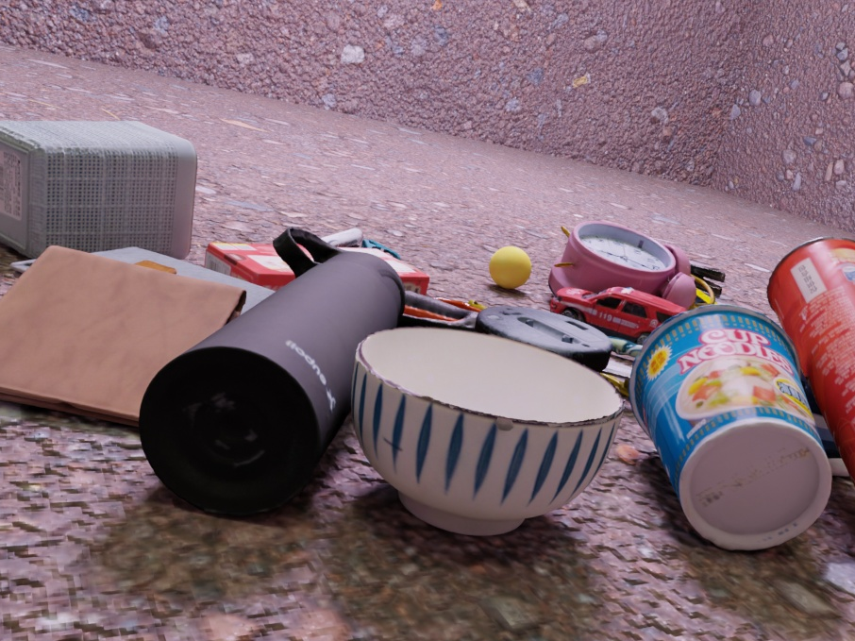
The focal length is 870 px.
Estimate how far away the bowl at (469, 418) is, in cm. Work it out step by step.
Edge pixels: (350, 410), (623, 410)
Physical size parallel to the image plane ≈ 11.9 cm
Size in the image = 623 - 350 = 273 px
Distance from the camera = focal length × physical size / size in the image = 870 × 11.9 / 273 = 37.9 cm
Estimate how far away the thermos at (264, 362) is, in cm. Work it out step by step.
Edge pixels: (339, 249), (190, 504)
Physical size parallel to the image plane ≈ 14.8 cm
Size in the image = √((339 - 190)² + (504 - 249)²) = 295 px
Distance from the camera = focal length × physical size / size in the image = 870 × 14.8 / 295 = 43.6 cm
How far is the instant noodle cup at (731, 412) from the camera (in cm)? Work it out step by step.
Edge pixels: (678, 314), (791, 539)
Physical size parallel to the image plane ≈ 12.9 cm
Size in the image = √((791 - 678)² + (539 - 314)²) = 252 px
Distance from the camera = focal length × physical size / size in the image = 870 × 12.9 / 252 = 44.5 cm
